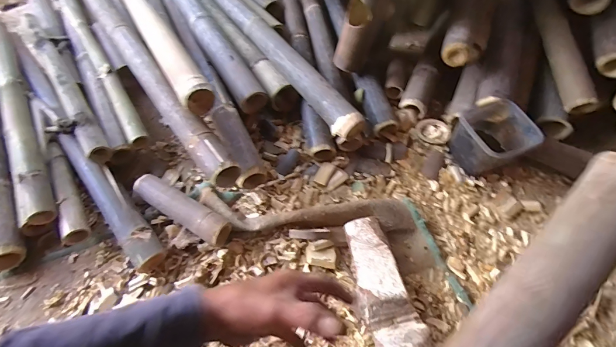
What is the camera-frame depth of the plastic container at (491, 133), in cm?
67.3
